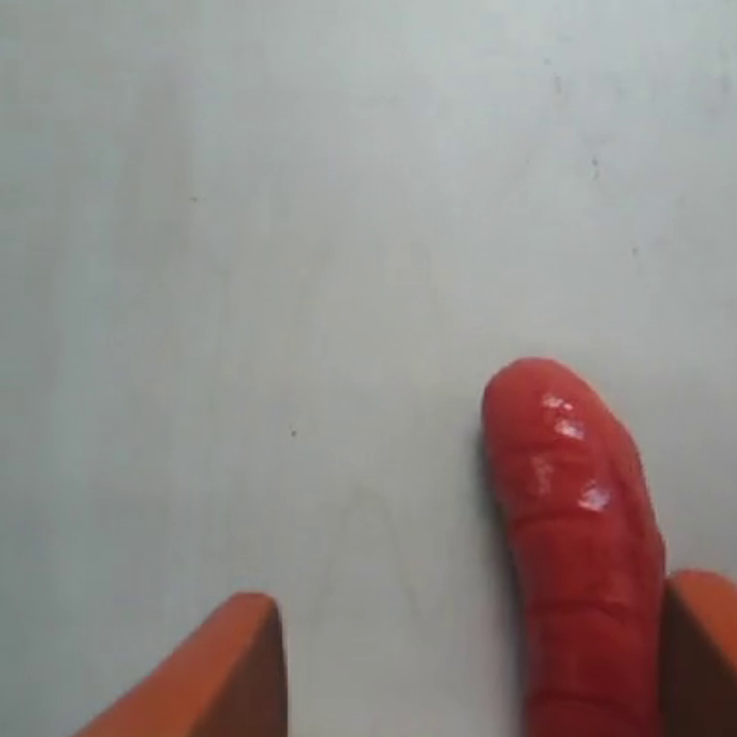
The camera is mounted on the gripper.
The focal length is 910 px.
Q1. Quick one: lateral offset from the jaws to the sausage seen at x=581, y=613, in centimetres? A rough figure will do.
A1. 2 centimetres to the right, more or less.

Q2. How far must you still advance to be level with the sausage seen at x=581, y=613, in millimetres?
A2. Roughly 40 millimetres ahead of the tips.

